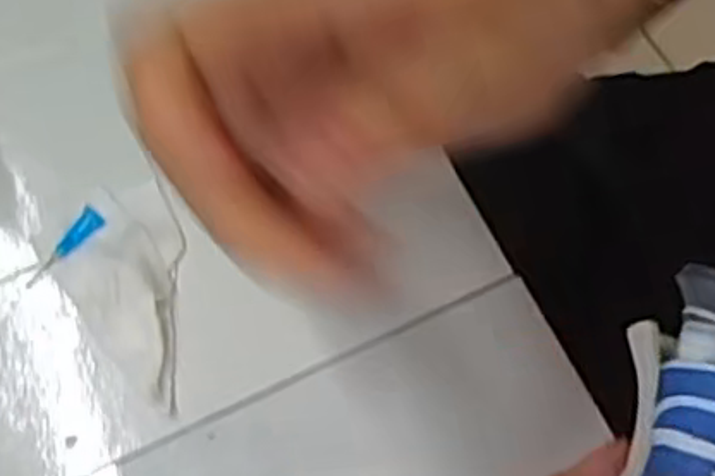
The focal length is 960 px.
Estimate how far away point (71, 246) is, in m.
0.290
